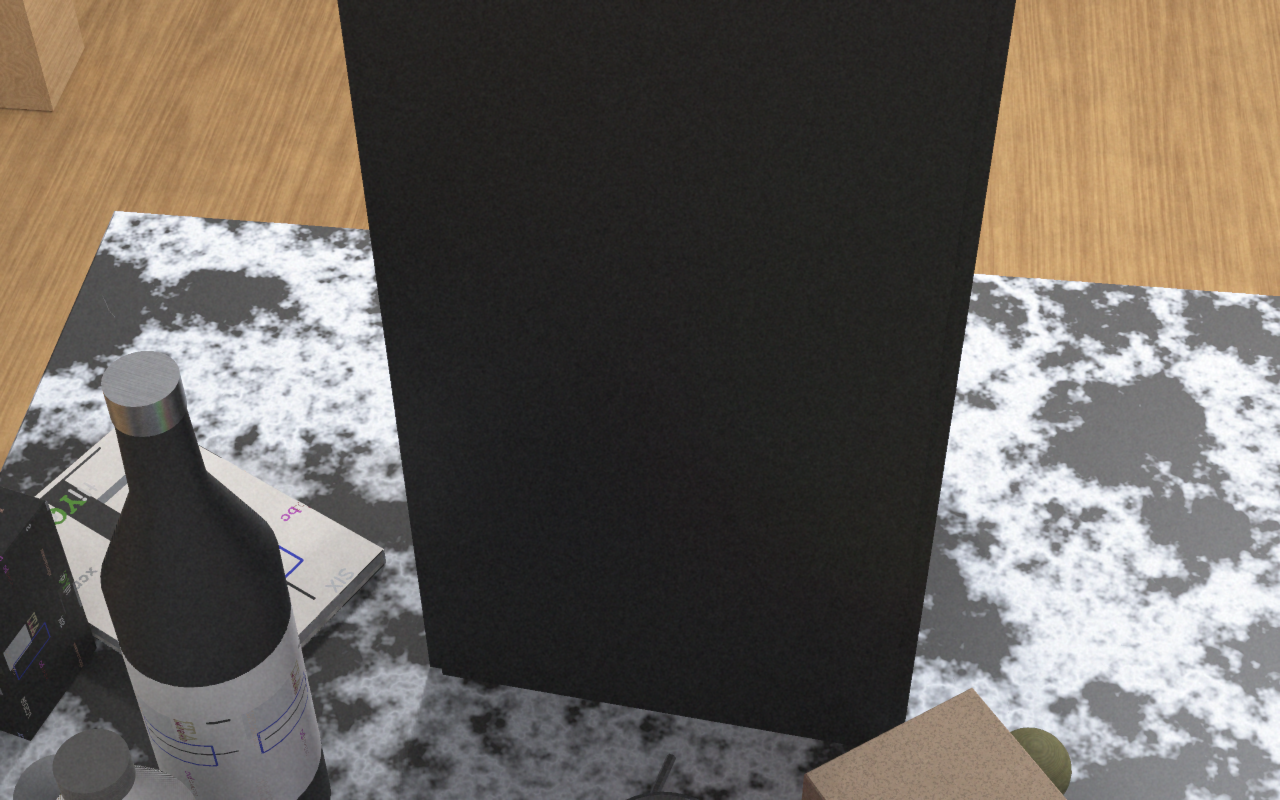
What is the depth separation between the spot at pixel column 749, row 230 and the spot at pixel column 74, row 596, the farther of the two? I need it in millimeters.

243

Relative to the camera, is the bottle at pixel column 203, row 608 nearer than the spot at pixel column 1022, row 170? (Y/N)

Y

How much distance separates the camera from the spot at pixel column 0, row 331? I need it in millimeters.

2340

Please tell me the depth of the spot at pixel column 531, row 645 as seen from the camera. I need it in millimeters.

1023

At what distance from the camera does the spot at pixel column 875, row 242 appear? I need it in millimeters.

782

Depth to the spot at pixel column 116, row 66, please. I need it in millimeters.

2677

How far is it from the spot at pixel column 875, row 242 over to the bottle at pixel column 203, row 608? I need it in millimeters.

313

